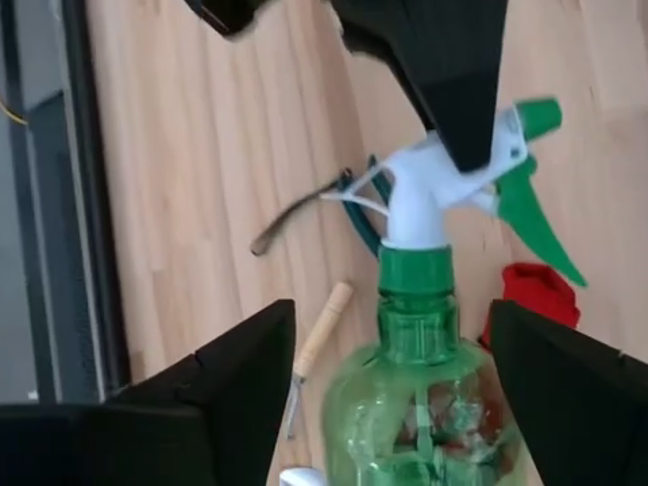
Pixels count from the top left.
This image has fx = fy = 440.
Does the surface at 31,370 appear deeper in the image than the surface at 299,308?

yes

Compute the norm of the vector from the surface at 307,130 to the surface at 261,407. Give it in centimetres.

36 centimetres

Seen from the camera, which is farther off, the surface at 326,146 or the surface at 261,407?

the surface at 326,146

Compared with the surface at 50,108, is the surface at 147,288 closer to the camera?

yes

